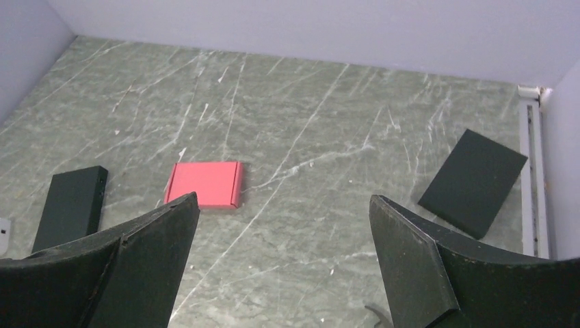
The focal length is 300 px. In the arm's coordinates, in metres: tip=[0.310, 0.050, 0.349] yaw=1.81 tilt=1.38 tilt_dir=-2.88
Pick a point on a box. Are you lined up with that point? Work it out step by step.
Box: pixel (208, 178)
Going straight down, the gripper lands at: (326, 284)
Gap right in the image ≈ -0.201 m
Gap up in the image ≈ 0.177 m
Image right, in the arm's axes = (cos(yaw), sin(yaw)) = (cos(1.81), sin(1.81)) = (-0.237, 0.972)
Image up, in the arm's axes = (-sin(yaw), cos(yaw)) = (-0.972, -0.237)
Move = gap right * image right + gap up * image up = -0.201 * (-0.237, 0.972) + 0.177 * (-0.972, -0.237) = (-0.124, -0.237) m
Target = tip + move = (0.310, 0.050) + (-0.124, -0.237) = (0.186, -0.187) m
Distance to move = sqrt((-0.124)^2 + (-0.237)^2) = 0.267 m
Lined up (within 0.02 m)? 0.267 >= 0.02, so no
